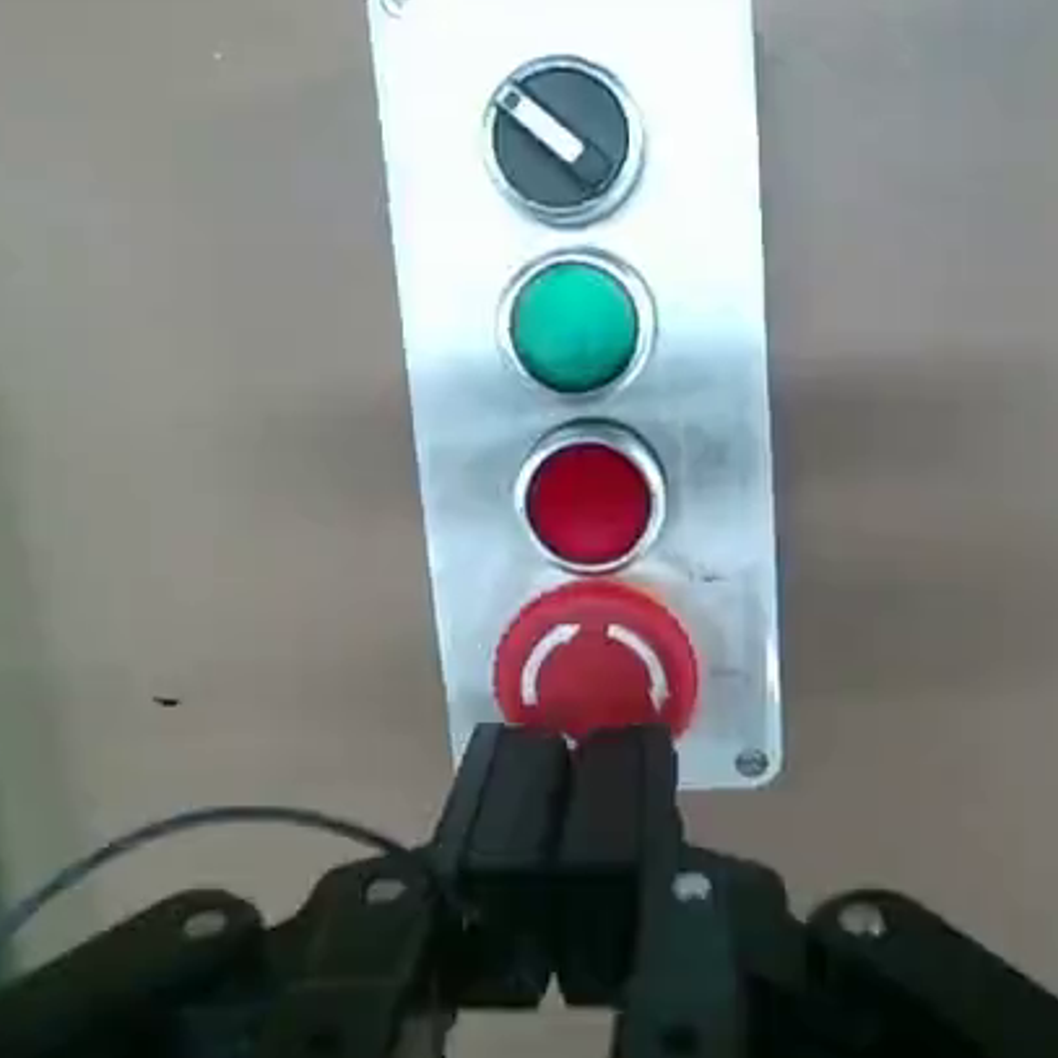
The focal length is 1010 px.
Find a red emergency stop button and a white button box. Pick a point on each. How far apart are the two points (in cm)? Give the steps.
Red emergency stop button: at (599, 669), depth ~ 18.6 cm
White button box: at (716, 347), depth ~ 19.3 cm
Difference across the image ~ 6.4 cm
Depth difference = 19.3 - 18.6 = 0.7 cm
Distance = sqrt(difference across the image**2 + depth difference**2) = sqrt(6.4**2 + 0.7**2) = 6.4 cm
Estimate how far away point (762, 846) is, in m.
0.292
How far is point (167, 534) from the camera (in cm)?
28.3
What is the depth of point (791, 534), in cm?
27.2
